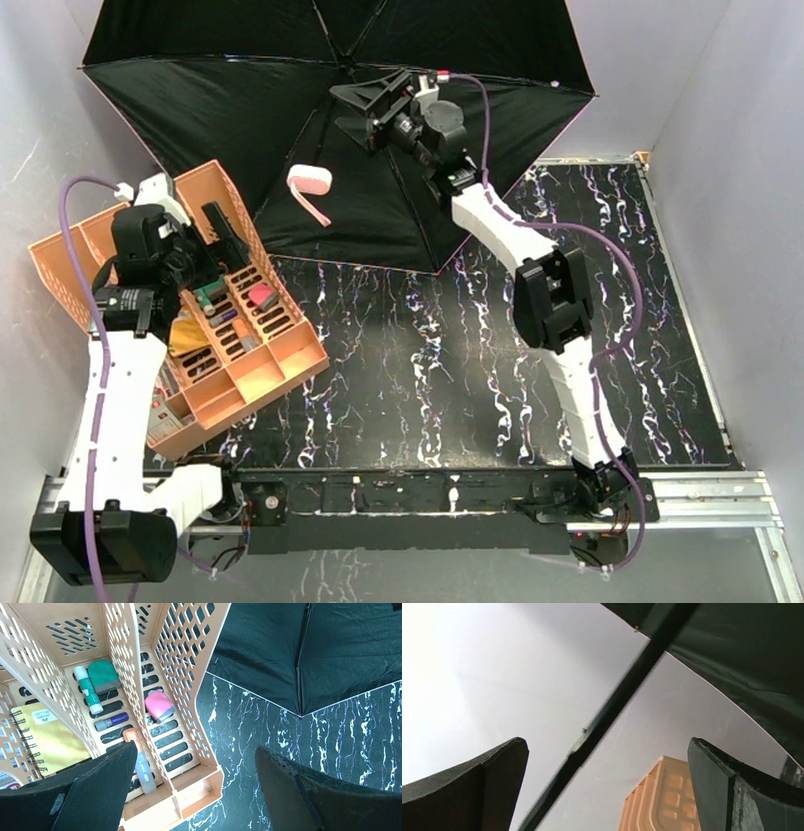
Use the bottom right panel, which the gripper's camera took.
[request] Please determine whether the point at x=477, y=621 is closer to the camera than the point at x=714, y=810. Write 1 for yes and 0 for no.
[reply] 0
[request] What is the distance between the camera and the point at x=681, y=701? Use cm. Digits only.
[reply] 63.3
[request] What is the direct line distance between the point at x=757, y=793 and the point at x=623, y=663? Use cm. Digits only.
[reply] 56.9
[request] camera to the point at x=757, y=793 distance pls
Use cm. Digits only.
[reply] 7.8
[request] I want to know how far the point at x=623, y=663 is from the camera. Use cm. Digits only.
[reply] 63.1
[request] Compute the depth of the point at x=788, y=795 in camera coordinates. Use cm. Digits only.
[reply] 7.5
